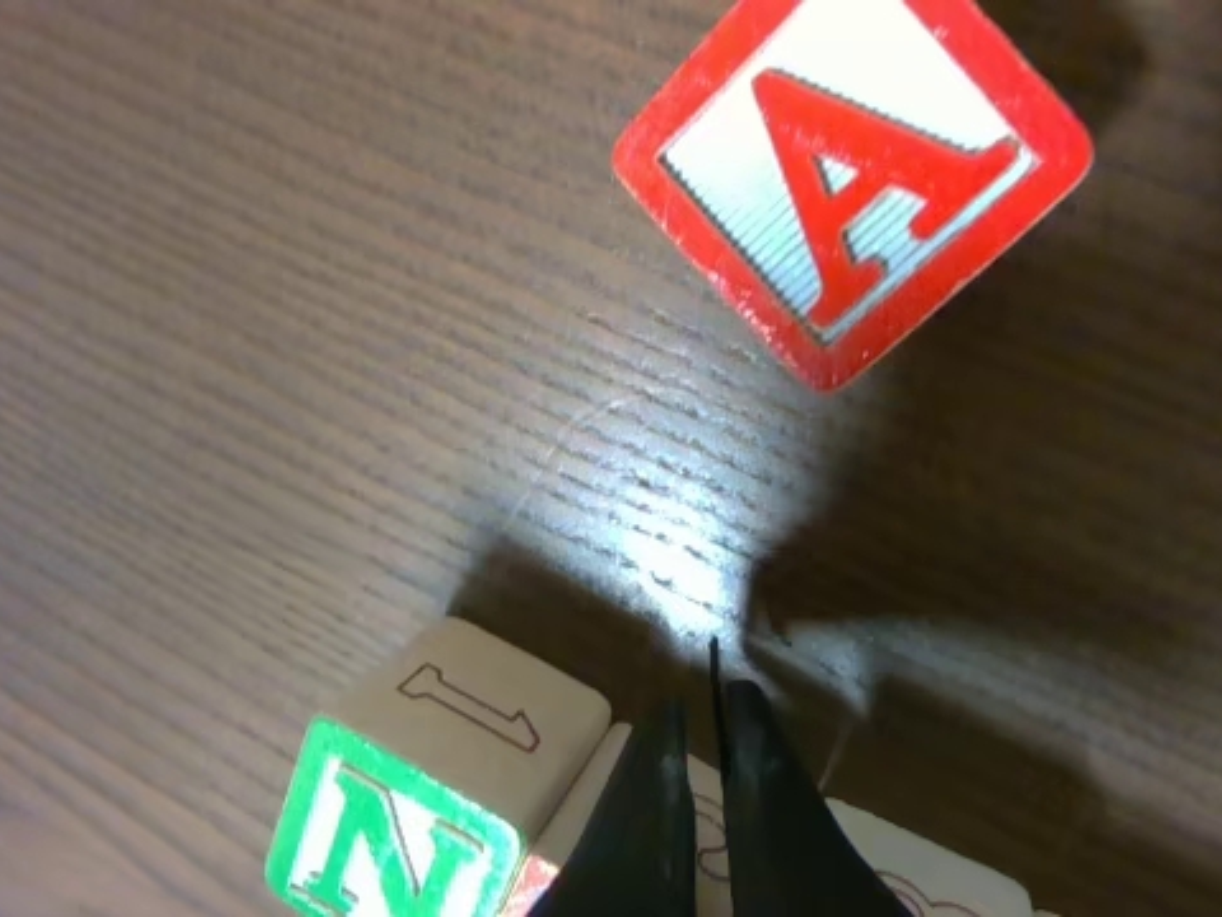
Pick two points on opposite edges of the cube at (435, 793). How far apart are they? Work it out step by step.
True size ≈ 2.9 cm
Opposite edges: (315, 721), (525, 847)
Size in the image = √((525 − 315)² + (847 − 721)²) = 245 px
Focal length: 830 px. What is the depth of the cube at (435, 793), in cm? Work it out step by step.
Distance = focal length × true size ÷ size in the image = 830 × 2.9 ÷ 245 = 9.8 cm
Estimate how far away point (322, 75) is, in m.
0.11
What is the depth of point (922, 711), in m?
0.11
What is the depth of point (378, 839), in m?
0.10
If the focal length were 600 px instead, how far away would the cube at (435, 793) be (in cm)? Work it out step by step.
Distance = focal length × true size ÷ size in the image = 600 × 2.9 ÷ 245 = 7.1 cm
